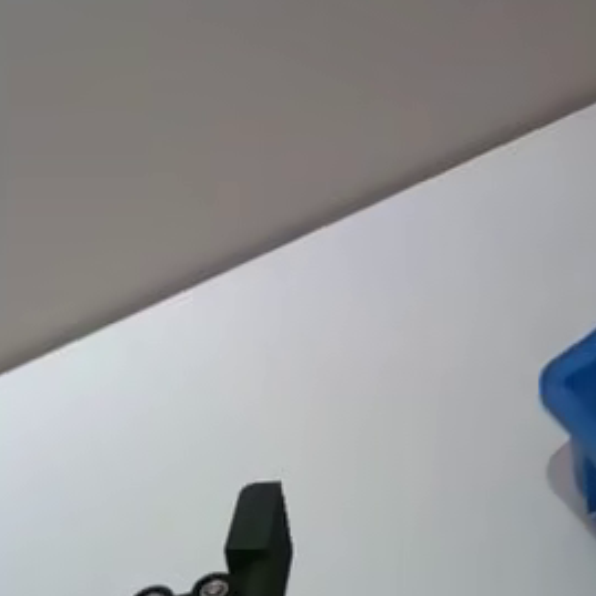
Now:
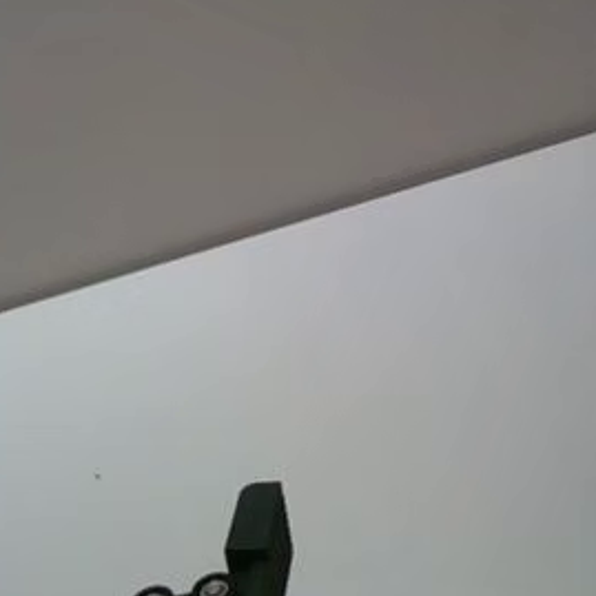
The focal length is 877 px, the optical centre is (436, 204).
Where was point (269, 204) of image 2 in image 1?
[98, 301]
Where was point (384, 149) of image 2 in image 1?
[215, 226]
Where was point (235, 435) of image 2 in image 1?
[79, 569]
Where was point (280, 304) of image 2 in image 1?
[118, 411]
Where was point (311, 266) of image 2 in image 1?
[149, 364]
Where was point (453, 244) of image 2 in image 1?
[297, 318]
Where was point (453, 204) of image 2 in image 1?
[294, 275]
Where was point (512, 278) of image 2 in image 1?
[361, 346]
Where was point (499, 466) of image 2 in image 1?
[363, 555]
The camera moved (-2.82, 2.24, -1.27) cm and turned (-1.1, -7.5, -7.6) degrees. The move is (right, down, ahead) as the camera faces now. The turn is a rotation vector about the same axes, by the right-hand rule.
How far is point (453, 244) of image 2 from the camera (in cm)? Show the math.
Same point in image 1: (297, 318)
Lens distortion: small
Without the rotation = (297, 318) rotated by (1.1, 7.5, 7.6) degrees = (400, 288)
Parallax in x = 400 - 453 = -53 px
Pixels from centre = 400 - 436 = -36 px
Depth = (focal length * move right - pixels from centre * move ahead) / parallax = (877 * (-2.82) - (-36) * (-1.27)) / (-53) = (-2473.14 - 45.72) / (-53) = -2518.86 / (-53) = 47.5 cm
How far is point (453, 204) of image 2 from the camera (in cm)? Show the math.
Same point in image 1: (294, 275)
Lens distortion: small
Without the rotation = (294, 275) rotated by (1.1, 7.5, 7.6) degrees = (403, 246)
Parallax in x = 403 - 453 = -50 px
Pixels from centre = 403 - 436 = -33 px
Depth = (focal length * move right - pixels from centre * move ahead) / parallax = (877 * (-2.82) - (-33) * (-1.27)) / (-50) = (-2473.14 - 41.91) / (-50) = -2515.05 / (-50) = 50.3 cm
